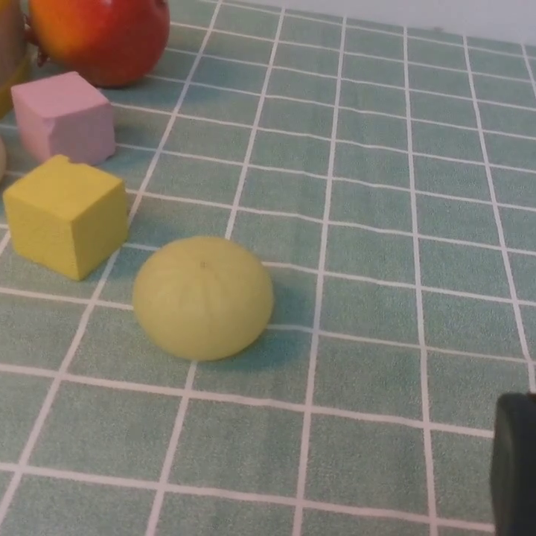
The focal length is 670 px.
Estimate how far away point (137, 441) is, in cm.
24.6
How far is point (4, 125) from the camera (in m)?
0.373
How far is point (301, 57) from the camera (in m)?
0.485
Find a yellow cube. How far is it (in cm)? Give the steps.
Location: (64, 203)
Edges: (7, 189), (123, 241)
Size in the image = √((123 − 7)² + (241 − 189)²) = 127 px
True size ≈ 5.3 cm
Distance = focal length × true size / size in the image = 670 × 5.3 / 127 = 28.0 cm
